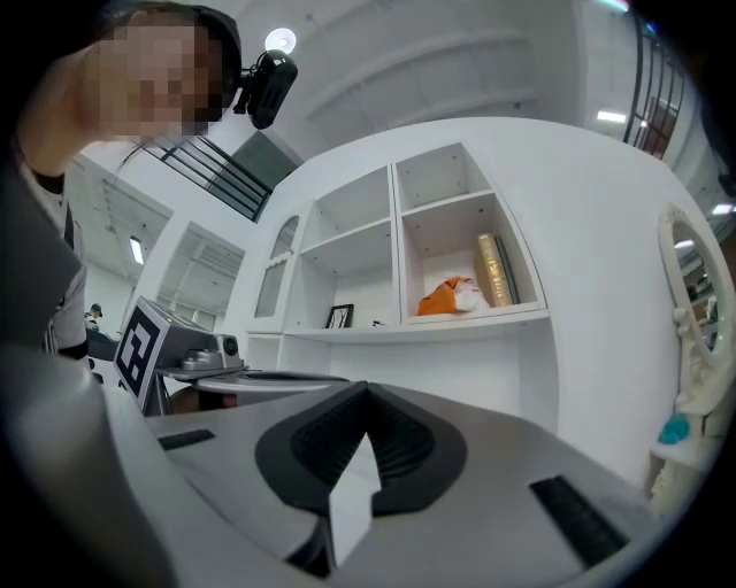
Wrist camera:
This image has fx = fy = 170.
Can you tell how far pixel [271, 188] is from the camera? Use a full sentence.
In camera coordinates, pixel [271, 188] has a depth of 2.388 m.
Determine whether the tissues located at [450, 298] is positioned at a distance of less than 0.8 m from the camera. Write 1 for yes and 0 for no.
1
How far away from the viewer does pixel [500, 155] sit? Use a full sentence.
Along the camera's viewing axis, pixel [500, 155] is 0.610 m out.
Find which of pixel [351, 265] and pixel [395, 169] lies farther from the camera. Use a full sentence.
Of pixel [351, 265] and pixel [395, 169], the one sitting further away is pixel [351, 265].
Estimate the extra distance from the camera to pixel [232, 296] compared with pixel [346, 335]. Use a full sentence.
With pixel [346, 335] set to zero depth, pixel [232, 296] sits at 1.104 m.
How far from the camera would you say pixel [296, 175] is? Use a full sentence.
The camera is separated from pixel [296, 175] by 2.045 m.
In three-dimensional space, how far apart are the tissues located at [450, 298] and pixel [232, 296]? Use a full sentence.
The distance from the tissues located at [450, 298] to pixel [232, 296] is 2.013 m.
